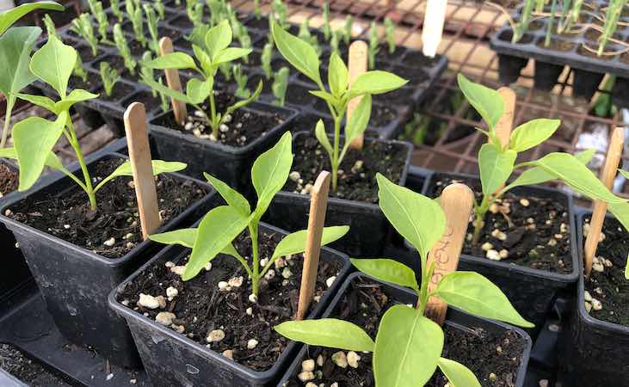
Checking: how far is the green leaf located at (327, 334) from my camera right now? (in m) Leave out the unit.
0.377
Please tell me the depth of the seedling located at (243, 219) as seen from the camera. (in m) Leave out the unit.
0.381
